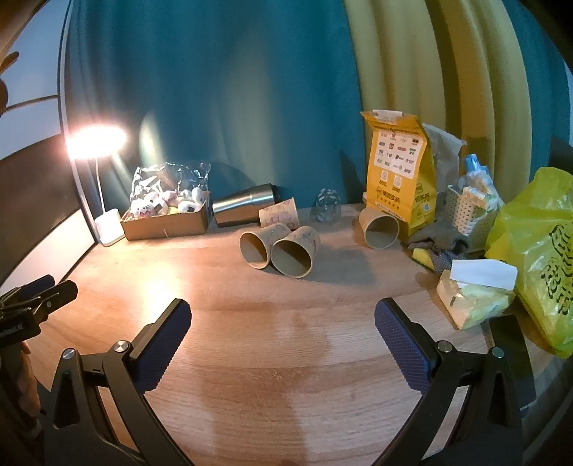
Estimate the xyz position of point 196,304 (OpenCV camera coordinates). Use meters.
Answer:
(-0.145, 0.114, 0.329)

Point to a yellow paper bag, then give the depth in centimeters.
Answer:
[399,172], 37.8 centimeters

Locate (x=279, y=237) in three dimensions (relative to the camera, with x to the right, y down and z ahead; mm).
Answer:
(-9, 5, 392)

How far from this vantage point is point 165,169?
1.688 ft

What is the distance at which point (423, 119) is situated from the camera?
447 millimetres

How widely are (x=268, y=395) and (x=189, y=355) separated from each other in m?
0.12

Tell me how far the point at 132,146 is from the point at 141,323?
0.47 m

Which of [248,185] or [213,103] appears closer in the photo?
[213,103]

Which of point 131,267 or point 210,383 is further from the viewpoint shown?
point 131,267

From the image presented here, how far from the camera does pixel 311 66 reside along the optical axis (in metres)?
0.42

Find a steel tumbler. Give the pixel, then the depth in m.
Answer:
(244, 210), 0.518 m

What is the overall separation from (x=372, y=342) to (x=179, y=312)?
24.7 cm

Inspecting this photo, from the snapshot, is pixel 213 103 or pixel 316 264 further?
pixel 213 103

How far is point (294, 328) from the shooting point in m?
0.28

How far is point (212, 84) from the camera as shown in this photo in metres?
0.43

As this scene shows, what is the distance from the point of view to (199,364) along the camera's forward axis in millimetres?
235

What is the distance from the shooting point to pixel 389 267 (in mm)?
365

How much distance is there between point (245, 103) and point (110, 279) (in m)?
0.52

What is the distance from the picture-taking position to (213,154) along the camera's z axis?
0.54m
